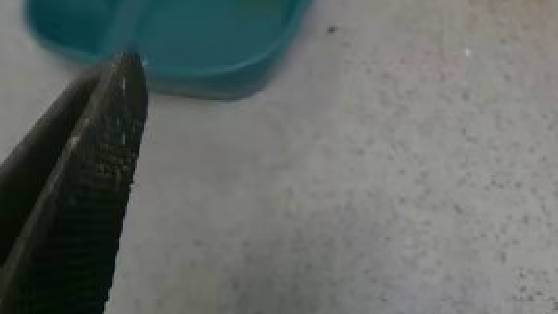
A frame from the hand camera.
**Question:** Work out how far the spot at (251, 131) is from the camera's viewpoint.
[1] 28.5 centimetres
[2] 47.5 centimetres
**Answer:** 2

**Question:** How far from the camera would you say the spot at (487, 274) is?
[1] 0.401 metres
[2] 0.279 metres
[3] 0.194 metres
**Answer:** 1

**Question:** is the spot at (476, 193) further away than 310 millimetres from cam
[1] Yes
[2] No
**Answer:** 1

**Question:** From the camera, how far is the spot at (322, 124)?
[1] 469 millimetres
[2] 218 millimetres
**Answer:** 1

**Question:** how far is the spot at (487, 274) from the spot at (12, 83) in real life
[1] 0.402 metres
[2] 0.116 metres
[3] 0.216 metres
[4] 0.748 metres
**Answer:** 1

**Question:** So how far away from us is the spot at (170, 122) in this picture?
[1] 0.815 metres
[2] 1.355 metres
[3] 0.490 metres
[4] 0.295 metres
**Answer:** 3

